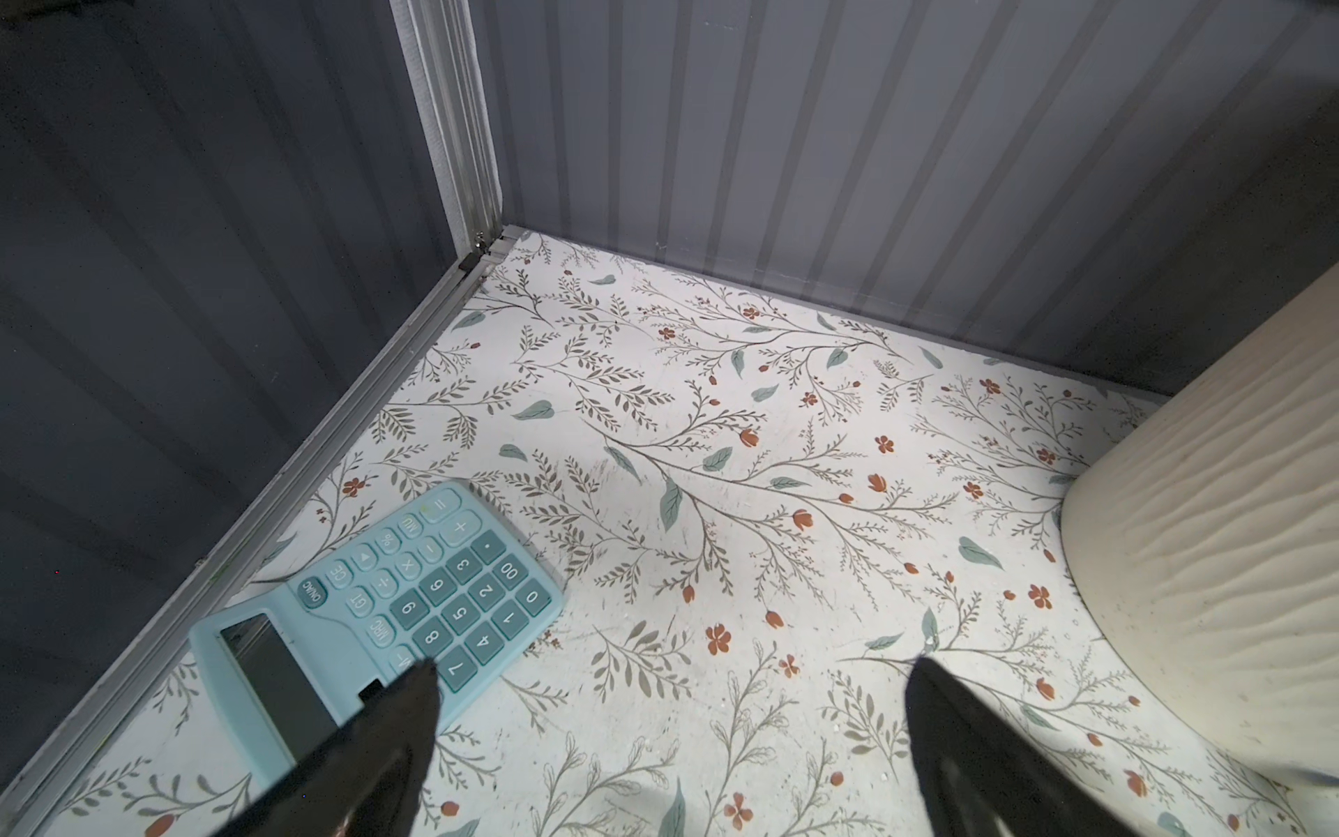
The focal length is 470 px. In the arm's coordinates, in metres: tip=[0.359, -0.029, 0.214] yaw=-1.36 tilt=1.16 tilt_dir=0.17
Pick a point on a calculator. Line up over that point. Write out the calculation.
Calculator: pixel (439, 588)
Where the gripper would land: (627, 782)
Offset right in the picture ≈ -0.113 m
Offset up in the picture ≈ 0.083 m
Picture right, in the arm's axes = (cos(yaw), sin(yaw)) = (cos(-1.36), sin(-1.36)) = (0.209, -0.978)
Picture up, in the arm's axes = (-sin(yaw), cos(yaw)) = (0.978, 0.209)
Move = offset right × picture right + offset up × picture up = -0.113 × (0.209, -0.978) + 0.083 × (0.978, 0.209) = (0.058, 0.128) m
New position = tip + move = (0.359, -0.029) + (0.058, 0.128) = (0.417, 0.099) m
Length of the move = √(0.058² + 0.128²) = 0.141 m
Lined up before the move (within 0.02 m)? 0.141 ≥ 0.02, so no
